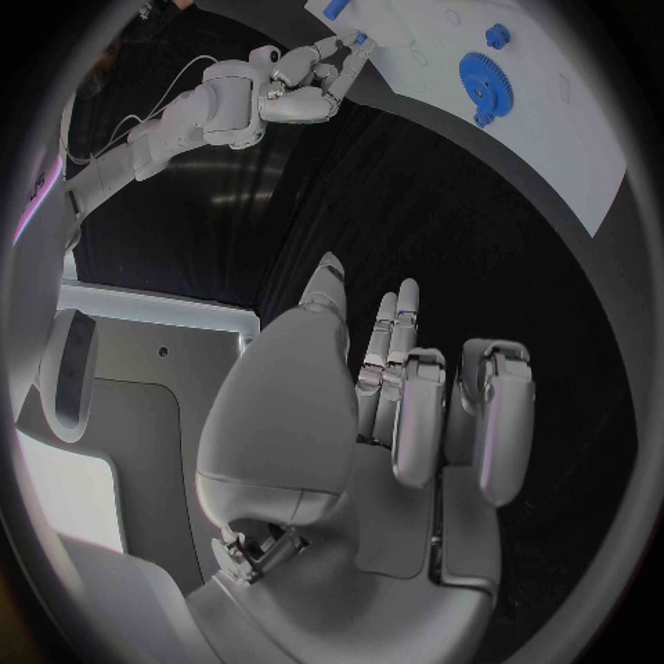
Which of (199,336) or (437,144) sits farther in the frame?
(199,336)

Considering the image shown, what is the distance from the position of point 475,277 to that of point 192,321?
5.050ft

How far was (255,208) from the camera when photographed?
0.988 meters

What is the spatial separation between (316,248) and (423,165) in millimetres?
573

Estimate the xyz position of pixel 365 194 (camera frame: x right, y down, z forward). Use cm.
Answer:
(12.6, -43.6, 67.1)

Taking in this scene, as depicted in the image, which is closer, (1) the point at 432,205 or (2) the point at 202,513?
(1) the point at 432,205

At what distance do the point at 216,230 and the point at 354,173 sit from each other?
0.841 meters

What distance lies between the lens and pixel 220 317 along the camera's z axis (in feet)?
4.213

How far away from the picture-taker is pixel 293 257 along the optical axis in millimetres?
1073

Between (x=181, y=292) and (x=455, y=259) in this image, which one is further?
(x=181, y=292)

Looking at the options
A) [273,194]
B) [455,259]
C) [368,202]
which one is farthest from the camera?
[273,194]

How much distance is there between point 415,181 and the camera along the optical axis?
1.681 ft

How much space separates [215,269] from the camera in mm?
1134

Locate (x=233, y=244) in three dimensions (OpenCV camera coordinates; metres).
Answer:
(-0.647, -0.456, 1.078)

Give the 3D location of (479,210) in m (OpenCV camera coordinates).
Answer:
(0.384, -0.258, 0.377)

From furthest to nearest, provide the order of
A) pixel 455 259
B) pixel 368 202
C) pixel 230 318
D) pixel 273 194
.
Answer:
1. pixel 230 318
2. pixel 273 194
3. pixel 368 202
4. pixel 455 259

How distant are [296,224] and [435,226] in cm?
84.2

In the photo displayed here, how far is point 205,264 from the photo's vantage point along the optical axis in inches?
42.33

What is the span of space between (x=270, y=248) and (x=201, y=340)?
703 millimetres

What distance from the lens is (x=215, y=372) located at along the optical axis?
1117mm

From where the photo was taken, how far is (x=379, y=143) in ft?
2.029

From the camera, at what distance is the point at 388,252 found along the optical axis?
596mm

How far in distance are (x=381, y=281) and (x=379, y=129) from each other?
552mm
